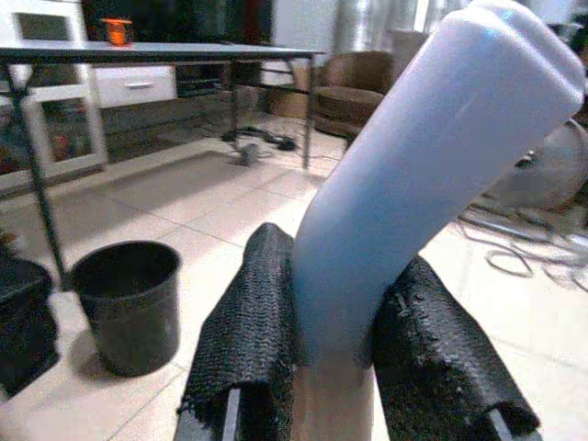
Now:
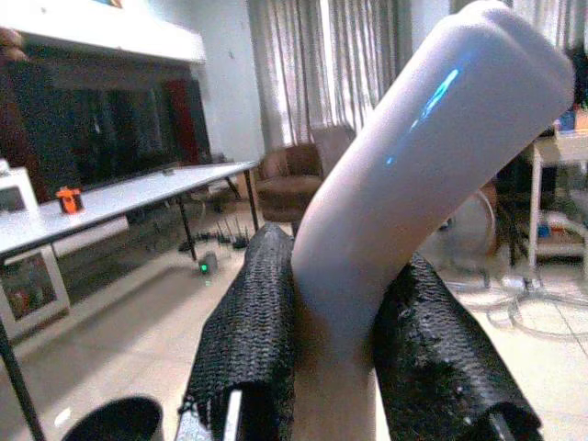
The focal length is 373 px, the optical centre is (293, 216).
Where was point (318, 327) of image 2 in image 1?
moved
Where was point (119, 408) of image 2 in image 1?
[138, 249]
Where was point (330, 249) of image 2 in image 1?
moved
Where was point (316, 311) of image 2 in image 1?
moved
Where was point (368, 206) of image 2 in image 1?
moved
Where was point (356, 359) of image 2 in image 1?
on the gripper
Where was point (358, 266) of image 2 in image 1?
moved
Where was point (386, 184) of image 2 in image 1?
moved
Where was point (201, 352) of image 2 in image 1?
on the gripper
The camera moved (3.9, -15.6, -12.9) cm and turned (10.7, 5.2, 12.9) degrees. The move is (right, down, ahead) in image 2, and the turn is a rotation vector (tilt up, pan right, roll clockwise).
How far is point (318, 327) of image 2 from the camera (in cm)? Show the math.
Same point in image 1: it moved, so can't triangulate
Estimated depth ≈ 7.5 cm
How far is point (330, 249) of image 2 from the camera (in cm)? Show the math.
Same point in image 1: it moved, so can't triangulate
Estimated depth ≈ 7.0 cm
